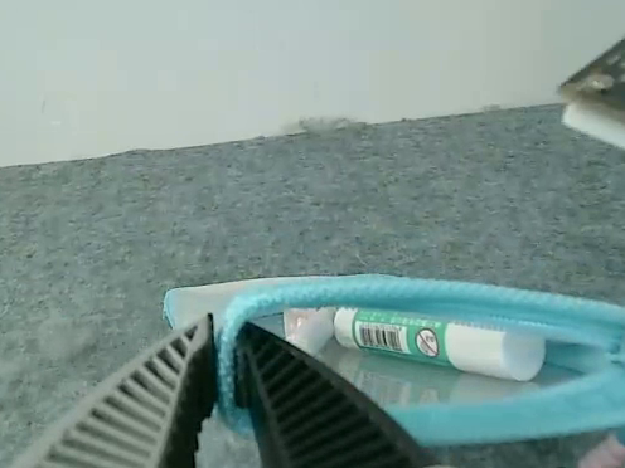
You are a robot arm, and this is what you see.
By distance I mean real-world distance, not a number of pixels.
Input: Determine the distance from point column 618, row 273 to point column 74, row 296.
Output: The distance is about 0.286 m.
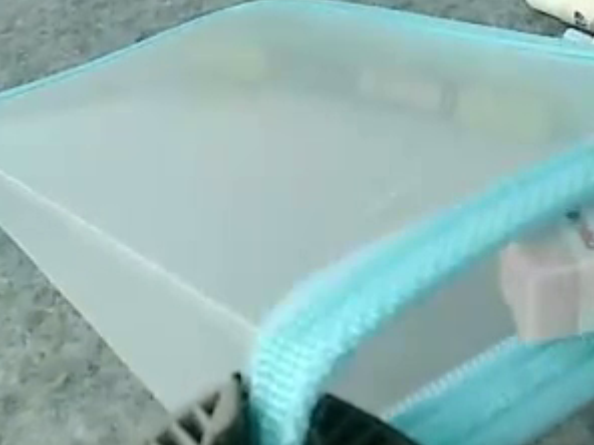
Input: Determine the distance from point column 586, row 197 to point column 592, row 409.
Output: The distance is about 0.071 m.
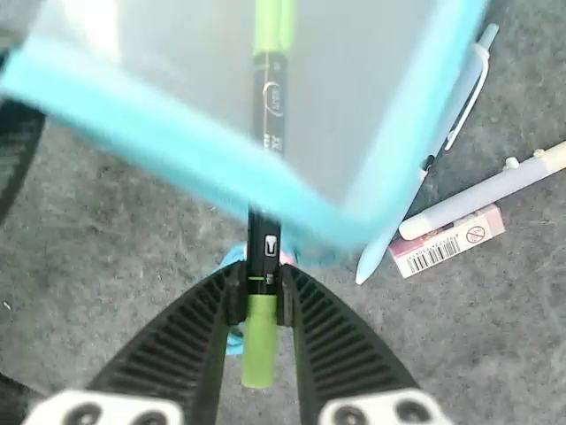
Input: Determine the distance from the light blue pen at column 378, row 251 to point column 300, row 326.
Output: The distance is about 0.129 m.
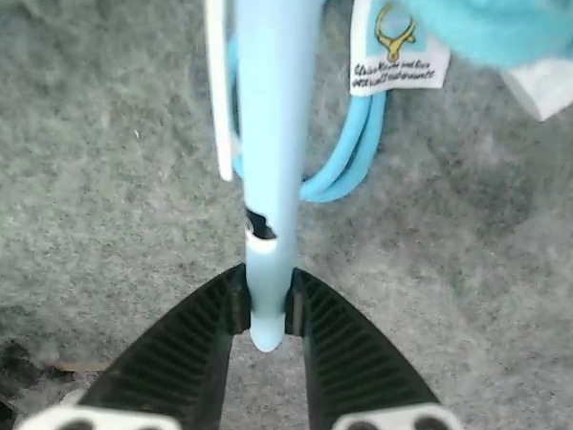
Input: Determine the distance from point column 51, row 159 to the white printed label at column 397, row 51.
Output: The distance is about 0.119 m.
